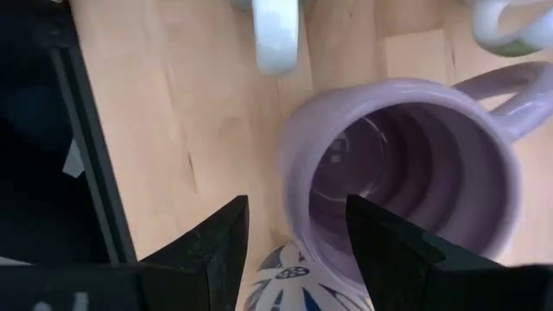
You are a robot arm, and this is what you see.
In a mirror-image copy of this picture, where would the pale purple mug be relative to the handle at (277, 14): right or left?
A: right
B: left
B
If the camera faces along -z, as in OpenGL, which would have the larger z coordinate, the pale purple mug or the handle?
A: the pale purple mug
B: the handle
B
If the pale purple mug and the handle were towed in a line straight toward the camera, would the pale purple mug be in front?
A: yes
B: no
B
With y growing downward, would a filter keeping objects whose y is greater than the y of the handle keep the pale purple mug?
A: yes
B: no
A
Spin the picture half a turn in its own plane. Which side of the pale purple mug is the handle on then, left or right?
A: right
B: left
A
